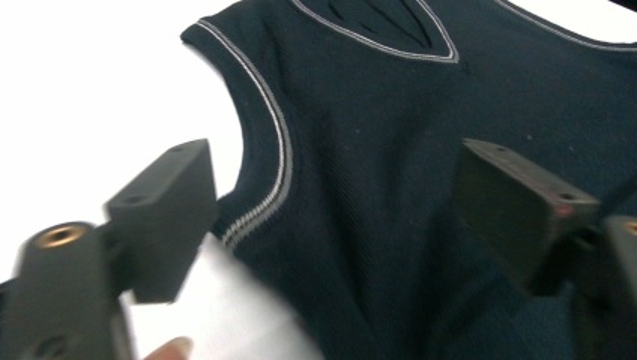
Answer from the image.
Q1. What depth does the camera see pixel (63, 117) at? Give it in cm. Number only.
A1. 18.4

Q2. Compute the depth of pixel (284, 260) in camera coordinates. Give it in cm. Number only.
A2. 14.5

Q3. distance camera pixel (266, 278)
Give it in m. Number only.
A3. 0.140

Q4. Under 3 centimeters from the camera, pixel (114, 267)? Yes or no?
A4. No.

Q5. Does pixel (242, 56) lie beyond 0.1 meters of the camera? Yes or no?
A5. Yes.

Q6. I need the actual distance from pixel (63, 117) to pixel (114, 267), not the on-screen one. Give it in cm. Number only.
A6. 16.5

